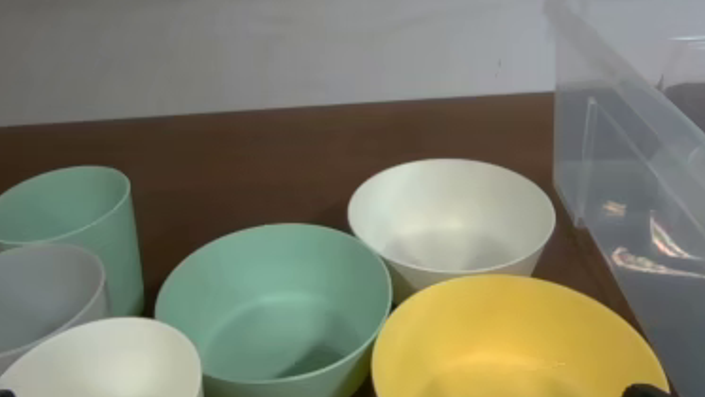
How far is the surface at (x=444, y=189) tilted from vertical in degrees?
about 14 degrees
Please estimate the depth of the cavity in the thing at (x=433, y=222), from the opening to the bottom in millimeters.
about 45 mm
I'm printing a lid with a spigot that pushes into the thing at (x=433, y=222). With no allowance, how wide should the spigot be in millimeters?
about 110 mm
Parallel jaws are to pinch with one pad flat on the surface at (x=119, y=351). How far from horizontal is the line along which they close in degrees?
about 7 degrees
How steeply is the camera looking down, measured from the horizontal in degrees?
about 32 degrees
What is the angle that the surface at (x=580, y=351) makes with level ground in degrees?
about 75 degrees
